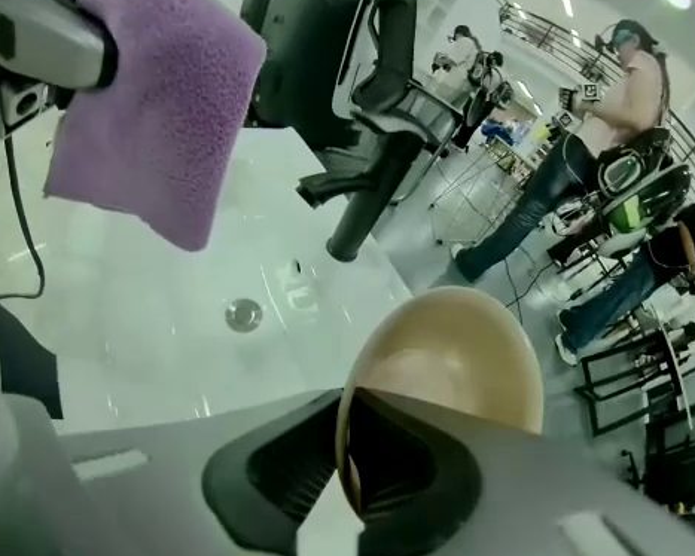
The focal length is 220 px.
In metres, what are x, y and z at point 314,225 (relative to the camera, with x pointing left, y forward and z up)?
(0.056, 0.379, 0.091)

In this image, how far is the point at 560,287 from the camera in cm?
190.1

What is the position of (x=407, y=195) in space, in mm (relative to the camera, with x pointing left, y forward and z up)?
(-390, 1408, 544)

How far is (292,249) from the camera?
13.66 inches

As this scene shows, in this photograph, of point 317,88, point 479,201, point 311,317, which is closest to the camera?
point 311,317

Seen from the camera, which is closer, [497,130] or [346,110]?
[497,130]

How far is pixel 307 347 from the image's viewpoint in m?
0.29

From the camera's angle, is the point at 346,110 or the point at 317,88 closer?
the point at 317,88

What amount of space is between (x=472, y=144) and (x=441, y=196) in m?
2.37

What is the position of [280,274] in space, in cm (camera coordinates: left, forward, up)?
(9.8, 32.3, 0.6)

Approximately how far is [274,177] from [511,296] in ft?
5.46

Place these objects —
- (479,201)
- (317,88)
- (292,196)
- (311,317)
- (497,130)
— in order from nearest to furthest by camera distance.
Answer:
(311,317), (292,196), (497,130), (317,88), (479,201)

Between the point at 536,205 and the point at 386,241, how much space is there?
30.81 inches

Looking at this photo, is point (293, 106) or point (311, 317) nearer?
point (311, 317)

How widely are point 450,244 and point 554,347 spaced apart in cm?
113.9

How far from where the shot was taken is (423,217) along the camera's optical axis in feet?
4.91

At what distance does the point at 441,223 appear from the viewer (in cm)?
154.5

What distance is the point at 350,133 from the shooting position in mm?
1507

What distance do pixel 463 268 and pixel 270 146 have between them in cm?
123.7

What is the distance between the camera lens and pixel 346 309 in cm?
32.7

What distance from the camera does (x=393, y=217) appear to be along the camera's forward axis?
1.36 metres

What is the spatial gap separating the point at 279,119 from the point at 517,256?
222.9cm

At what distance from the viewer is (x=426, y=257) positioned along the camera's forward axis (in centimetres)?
125.8
